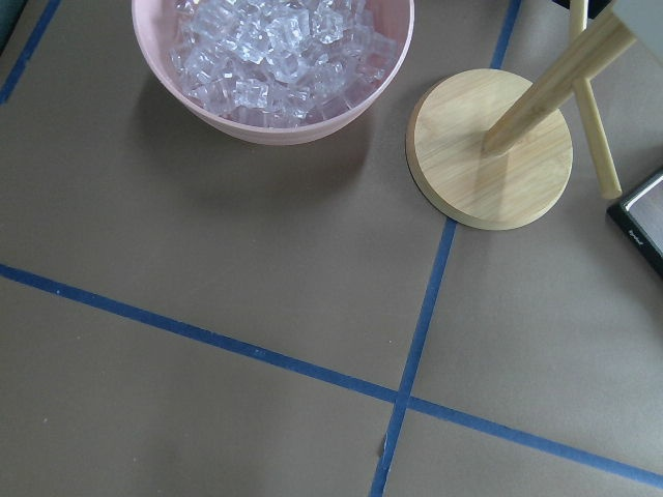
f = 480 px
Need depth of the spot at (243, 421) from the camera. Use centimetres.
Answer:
Close to 37.1 centimetres.
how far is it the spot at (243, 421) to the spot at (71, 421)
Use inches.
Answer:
5.1 inches or so.
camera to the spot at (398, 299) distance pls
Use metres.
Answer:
The camera is 0.400 metres from the spot at (398, 299).
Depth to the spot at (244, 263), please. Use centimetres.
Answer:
The depth is 39.6 centimetres.
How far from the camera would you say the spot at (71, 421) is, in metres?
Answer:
Roughly 0.361 metres.
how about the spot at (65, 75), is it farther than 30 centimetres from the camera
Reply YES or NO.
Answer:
YES
